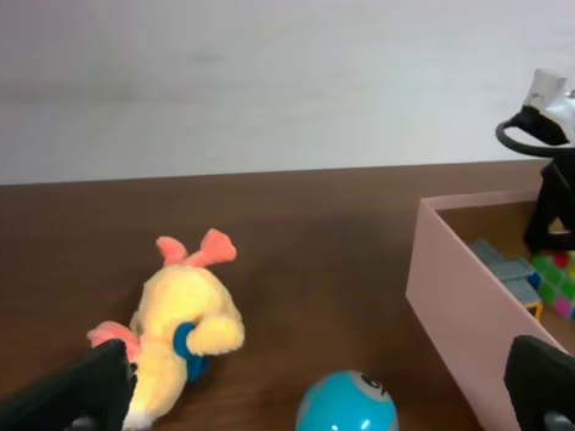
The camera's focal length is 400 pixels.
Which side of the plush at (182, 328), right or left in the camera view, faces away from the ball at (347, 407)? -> left
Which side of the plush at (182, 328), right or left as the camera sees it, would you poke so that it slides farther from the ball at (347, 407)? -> right
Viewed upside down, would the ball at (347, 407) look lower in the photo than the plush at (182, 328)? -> no
